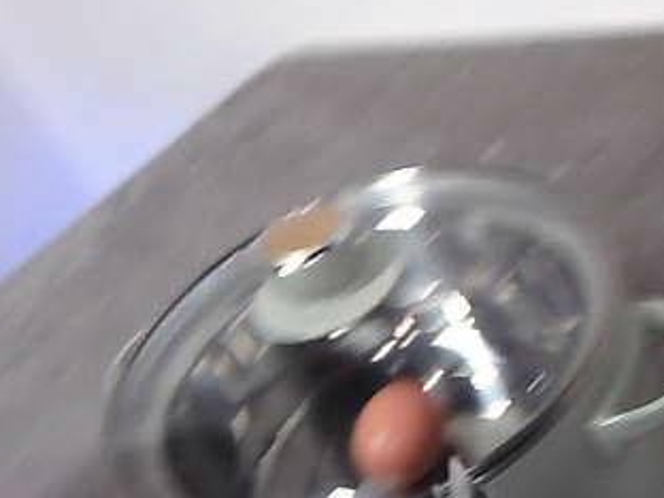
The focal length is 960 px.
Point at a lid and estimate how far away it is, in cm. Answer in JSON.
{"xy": [462, 286], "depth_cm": 51.0}
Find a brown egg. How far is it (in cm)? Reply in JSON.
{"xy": [401, 426], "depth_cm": 46.2}
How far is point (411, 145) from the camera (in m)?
0.84
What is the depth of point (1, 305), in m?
0.88
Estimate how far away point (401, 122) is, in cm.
88.4
